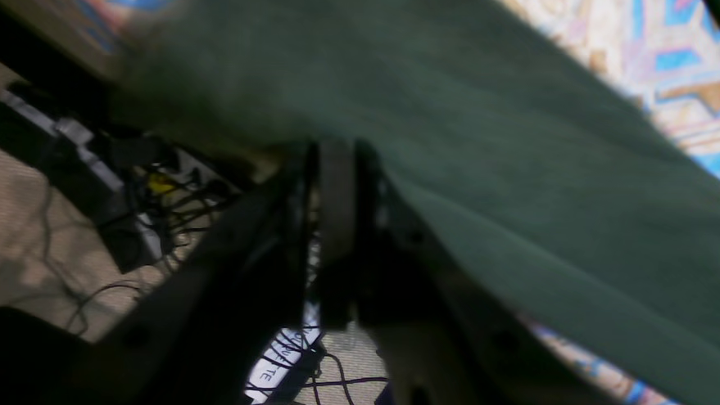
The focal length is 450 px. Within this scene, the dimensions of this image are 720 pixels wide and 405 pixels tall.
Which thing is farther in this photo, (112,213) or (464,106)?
(112,213)

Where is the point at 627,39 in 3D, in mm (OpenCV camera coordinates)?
(96, -59, 165)

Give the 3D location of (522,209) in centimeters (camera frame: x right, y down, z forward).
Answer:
(5.2, 0.2, 14.8)

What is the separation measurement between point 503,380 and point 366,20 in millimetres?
103

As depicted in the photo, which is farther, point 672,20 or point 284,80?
point 672,20

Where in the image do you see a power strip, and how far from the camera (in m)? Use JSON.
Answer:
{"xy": [77, 160], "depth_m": 0.696}

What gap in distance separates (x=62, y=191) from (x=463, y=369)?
82.8 centimetres

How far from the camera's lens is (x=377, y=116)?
12.4 centimetres

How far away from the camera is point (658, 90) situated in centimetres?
17.4

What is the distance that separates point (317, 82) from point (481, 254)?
0.074 metres

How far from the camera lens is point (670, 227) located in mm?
166

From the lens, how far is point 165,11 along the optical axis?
0.113 m

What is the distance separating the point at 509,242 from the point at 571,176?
30mm

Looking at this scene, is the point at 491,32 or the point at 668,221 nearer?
the point at 491,32

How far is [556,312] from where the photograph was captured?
15.7 cm

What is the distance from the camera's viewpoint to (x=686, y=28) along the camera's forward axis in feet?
0.569

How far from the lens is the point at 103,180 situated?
27.93 inches

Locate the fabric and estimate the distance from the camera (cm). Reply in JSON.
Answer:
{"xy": [455, 119], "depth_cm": 13.3}

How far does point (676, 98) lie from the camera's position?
0.584ft
